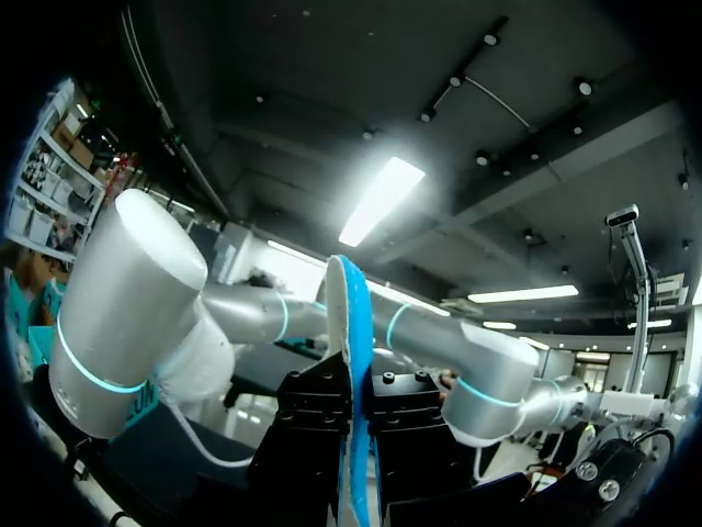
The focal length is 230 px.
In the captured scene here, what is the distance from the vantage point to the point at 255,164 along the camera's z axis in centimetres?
301.7

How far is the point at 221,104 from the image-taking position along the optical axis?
196.6cm

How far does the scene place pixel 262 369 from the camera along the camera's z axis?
1.432 m

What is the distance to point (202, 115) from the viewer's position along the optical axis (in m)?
1.988

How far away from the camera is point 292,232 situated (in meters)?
4.196

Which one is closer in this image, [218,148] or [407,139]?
[407,139]

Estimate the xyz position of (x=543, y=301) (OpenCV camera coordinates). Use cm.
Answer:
(352.7, 60.1, 333.0)

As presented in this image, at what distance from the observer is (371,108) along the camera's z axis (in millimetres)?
1704

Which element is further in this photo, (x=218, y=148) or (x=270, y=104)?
(x=218, y=148)

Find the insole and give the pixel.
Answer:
(353, 331)

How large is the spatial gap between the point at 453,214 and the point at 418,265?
1908mm

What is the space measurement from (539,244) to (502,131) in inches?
74.34

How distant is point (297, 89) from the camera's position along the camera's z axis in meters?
1.668

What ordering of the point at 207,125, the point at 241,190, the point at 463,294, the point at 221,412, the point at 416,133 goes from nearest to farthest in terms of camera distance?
the point at 221,412
the point at 416,133
the point at 207,125
the point at 241,190
the point at 463,294

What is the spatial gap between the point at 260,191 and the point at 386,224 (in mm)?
2313

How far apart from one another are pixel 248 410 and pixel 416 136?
9.661 feet

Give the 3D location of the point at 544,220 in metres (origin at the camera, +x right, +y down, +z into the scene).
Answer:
(2.232, -0.591, 2.057)

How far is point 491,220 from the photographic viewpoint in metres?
2.570
